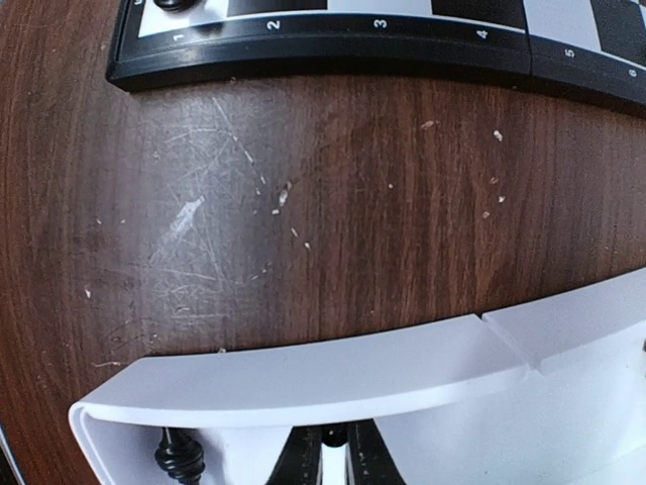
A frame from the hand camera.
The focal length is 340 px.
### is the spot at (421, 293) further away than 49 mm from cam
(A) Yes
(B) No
(A)

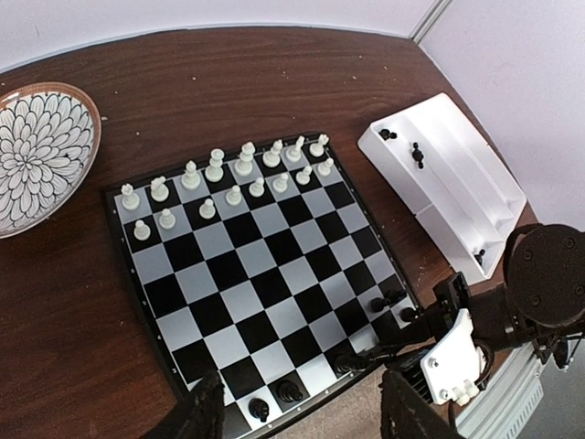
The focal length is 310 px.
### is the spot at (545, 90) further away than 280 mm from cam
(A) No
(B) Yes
(B)

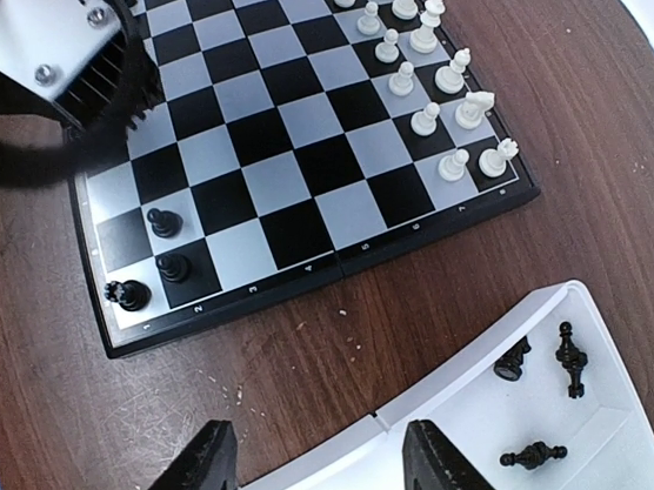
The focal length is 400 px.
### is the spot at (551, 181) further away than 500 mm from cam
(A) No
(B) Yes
(A)

